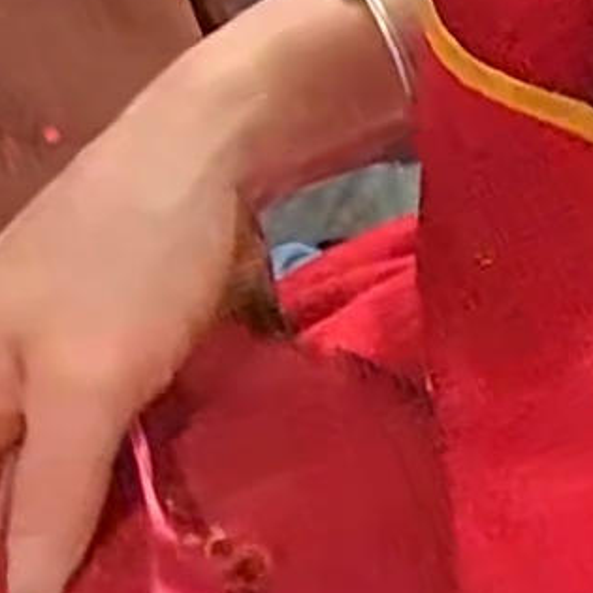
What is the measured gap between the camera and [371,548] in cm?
29.5

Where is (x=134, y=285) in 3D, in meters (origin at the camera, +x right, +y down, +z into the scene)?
(-0.034, -0.002, 0.236)

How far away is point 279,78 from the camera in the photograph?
25.8cm

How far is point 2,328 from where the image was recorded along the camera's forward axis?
0.766 feet

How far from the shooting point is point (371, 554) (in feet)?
0.968

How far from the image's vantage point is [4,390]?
23.6 centimetres

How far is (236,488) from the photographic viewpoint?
0.956ft

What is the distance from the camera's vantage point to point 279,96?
0.257 meters

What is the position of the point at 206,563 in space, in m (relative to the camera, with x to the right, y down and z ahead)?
(-0.022, 0.064, 0.281)

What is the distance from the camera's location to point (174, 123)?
243 mm

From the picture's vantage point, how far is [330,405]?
0.993 ft

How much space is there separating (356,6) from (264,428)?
0.364ft

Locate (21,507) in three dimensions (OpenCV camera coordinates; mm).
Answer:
(-59, 45, 243)

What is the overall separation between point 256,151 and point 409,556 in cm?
11.2
